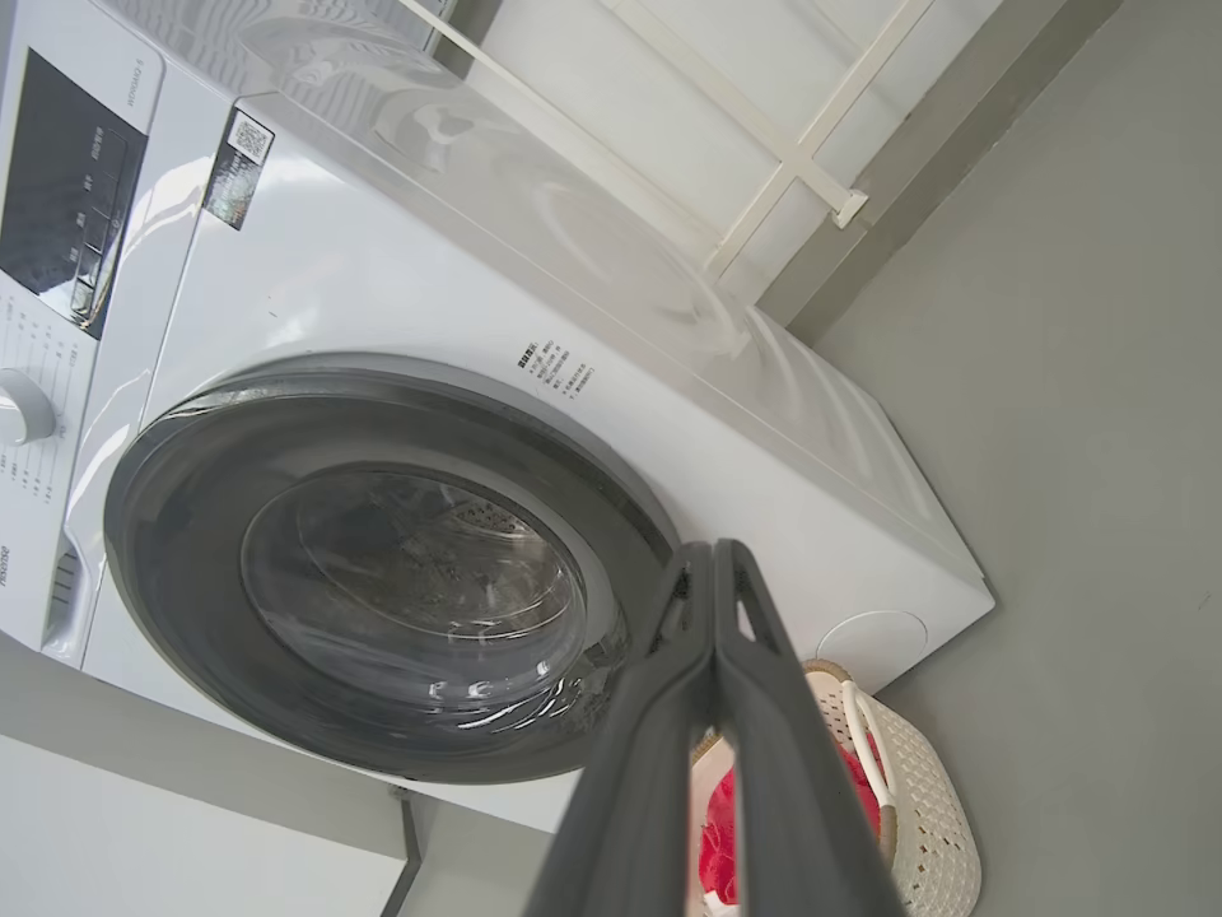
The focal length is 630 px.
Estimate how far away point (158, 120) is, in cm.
35.3
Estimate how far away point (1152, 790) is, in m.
0.439
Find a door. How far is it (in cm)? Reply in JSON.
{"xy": [387, 587], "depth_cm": 61.8}
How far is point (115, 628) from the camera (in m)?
0.587
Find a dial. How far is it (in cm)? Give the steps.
Position in the image: (7, 408)
Opposite edges: (2, 369), (23, 445)
Apparent size = sqrt((23 - 2)**2 + (445 - 369)**2) = 79 px
Actual size ~ 5.7 cm
Distance = focal length * actual size / apparent size = 630 * 5.7 / 79 = 45.5 cm
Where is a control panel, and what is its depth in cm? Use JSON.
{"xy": [70, 191], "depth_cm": 37.6}
